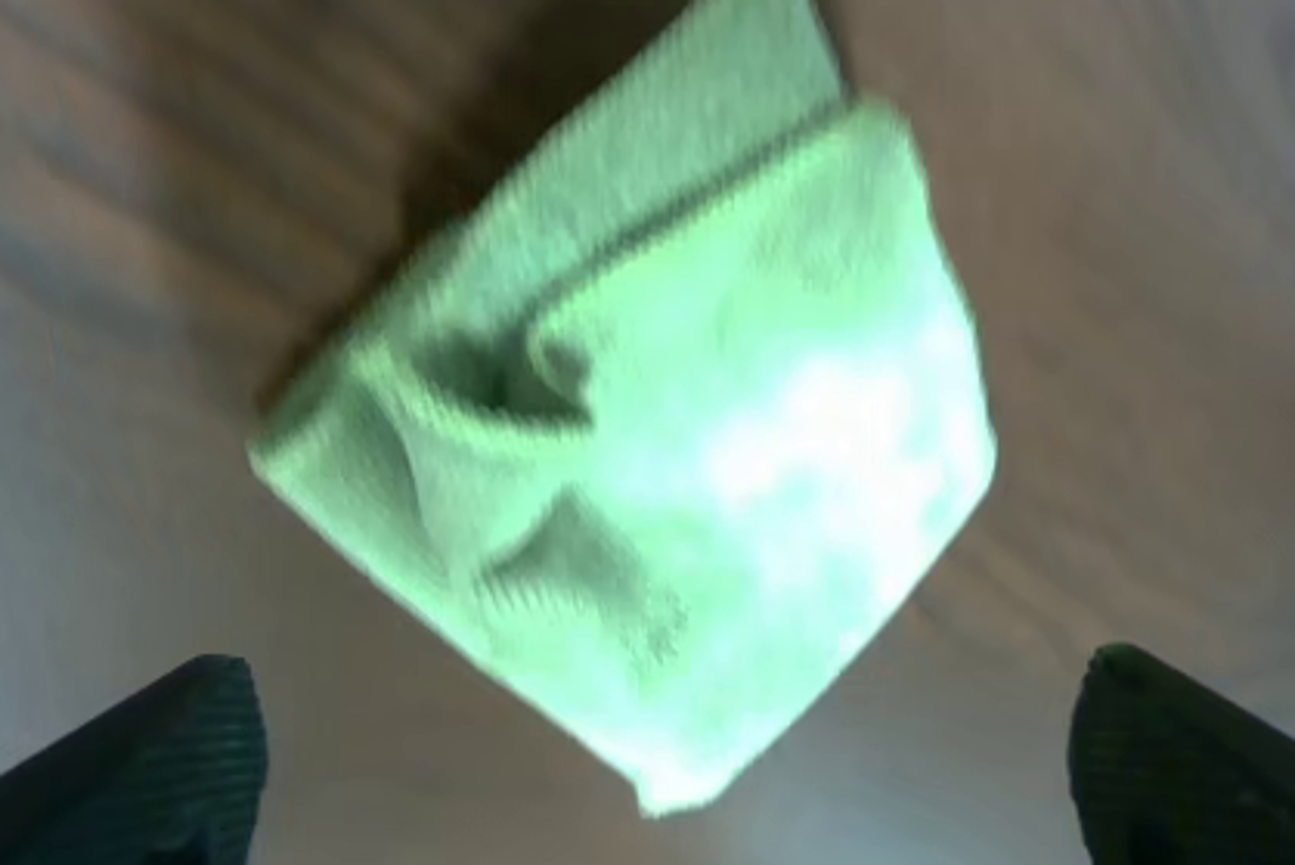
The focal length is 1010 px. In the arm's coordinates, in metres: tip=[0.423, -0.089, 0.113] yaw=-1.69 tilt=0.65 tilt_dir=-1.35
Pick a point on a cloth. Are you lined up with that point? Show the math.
Cloth: pixel (630, 438)
Spot straight below the gripper: (300, 411)
Gap right in the image ≈ 0.053 m
Gap up in the image ≈ -0.008 m
Image right, in the arm's axes = (cos(yaw), sin(yaw)) = (cos(-1.69), sin(-1.69)) = (-0.119, -0.993)
Image up, in the arm's axes = (-sin(yaw), cos(yaw)) = (0.993, -0.119)
Move = gap right × image right + gap up × image up = 0.053 × (-0.119, -0.993) + (-0.008) × (0.993, -0.119) = (-0.014, -0.052) m
Goal = tip + move = (0.423, -0.089) + (-0.014, -0.052) = (0.409, -0.141) m
Length of the move = √((-0.014)² + (-0.052)²) = 0.054 m
Lined up (within 0.02 m)? 0.054 ≥ 0.02, so no
